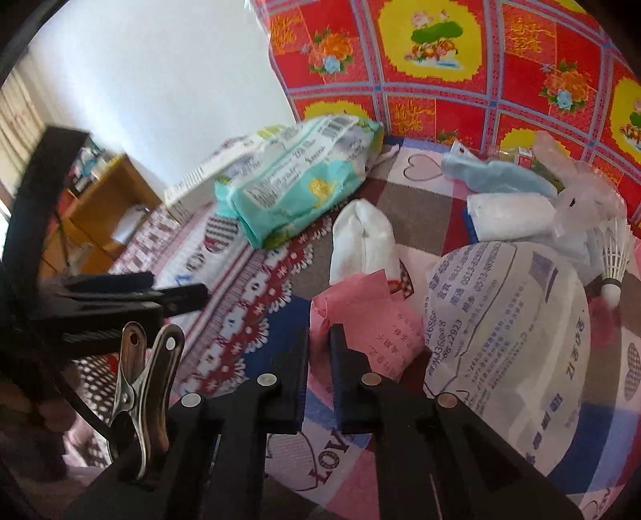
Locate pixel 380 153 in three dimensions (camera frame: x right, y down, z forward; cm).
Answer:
(7.2, -14.3, 27.6)

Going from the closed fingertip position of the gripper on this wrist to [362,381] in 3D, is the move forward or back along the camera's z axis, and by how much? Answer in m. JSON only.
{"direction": "back", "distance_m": 0.052}

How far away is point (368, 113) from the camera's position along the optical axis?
0.286 m

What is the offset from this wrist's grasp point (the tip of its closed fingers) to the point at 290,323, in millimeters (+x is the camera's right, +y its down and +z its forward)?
(-26, 7, 60)

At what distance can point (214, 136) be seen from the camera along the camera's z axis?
0.470 meters

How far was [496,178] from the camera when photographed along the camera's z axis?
168 mm

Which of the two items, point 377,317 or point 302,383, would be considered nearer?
point 302,383

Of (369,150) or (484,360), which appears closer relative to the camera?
(484,360)

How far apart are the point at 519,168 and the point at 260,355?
0.890 feet

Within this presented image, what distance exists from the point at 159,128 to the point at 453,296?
794 millimetres

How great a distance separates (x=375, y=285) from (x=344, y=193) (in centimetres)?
11.9

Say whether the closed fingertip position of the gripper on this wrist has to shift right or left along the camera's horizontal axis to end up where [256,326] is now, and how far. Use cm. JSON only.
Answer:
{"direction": "left", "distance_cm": 5.5}

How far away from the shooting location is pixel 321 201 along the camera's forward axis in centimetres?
24.0

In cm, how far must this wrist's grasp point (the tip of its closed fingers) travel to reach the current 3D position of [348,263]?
6.3

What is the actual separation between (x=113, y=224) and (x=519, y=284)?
68.30 inches

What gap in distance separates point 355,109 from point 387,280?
0.859ft

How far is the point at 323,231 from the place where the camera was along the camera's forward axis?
0.765 ft

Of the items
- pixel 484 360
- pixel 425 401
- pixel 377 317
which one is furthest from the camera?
pixel 377 317

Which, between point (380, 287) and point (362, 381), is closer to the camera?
point (362, 381)

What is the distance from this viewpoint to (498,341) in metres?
0.115

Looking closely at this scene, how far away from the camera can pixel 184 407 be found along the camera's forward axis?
6.1cm

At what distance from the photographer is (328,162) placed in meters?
0.249

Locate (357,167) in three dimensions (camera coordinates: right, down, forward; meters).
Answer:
(0.037, -0.103, 0.236)

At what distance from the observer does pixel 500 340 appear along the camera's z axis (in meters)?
0.114

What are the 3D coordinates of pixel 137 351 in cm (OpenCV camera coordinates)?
(-6.7, 3.0, 6.8)

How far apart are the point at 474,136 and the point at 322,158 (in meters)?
0.200

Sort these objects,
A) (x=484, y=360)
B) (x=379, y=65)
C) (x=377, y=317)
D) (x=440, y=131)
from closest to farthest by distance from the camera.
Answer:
(x=484, y=360), (x=377, y=317), (x=379, y=65), (x=440, y=131)
